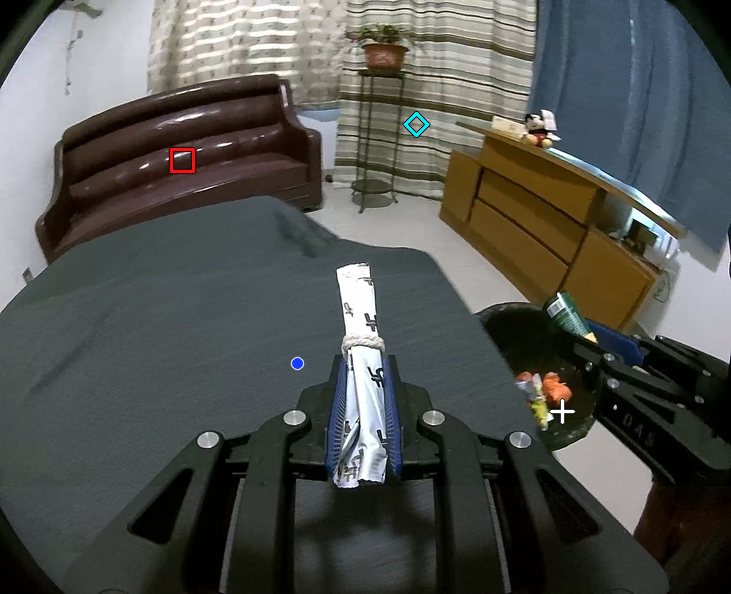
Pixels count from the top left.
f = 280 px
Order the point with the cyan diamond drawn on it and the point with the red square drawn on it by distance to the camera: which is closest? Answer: point with the red square drawn on it
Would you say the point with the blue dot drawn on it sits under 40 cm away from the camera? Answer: Yes.
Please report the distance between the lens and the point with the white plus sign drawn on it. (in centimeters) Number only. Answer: 31.7
